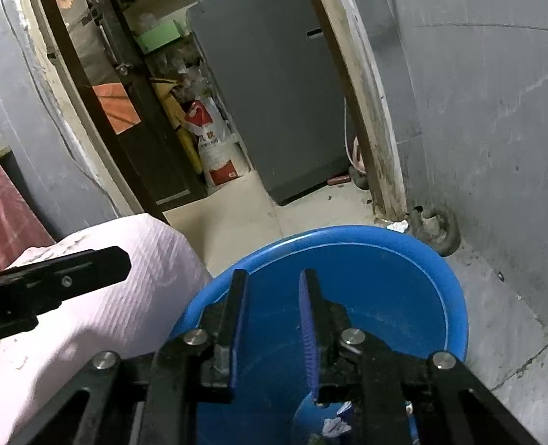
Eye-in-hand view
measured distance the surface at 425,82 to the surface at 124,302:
73.9 cm
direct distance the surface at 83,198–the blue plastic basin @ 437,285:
82.4 cm
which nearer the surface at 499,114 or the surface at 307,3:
the surface at 499,114
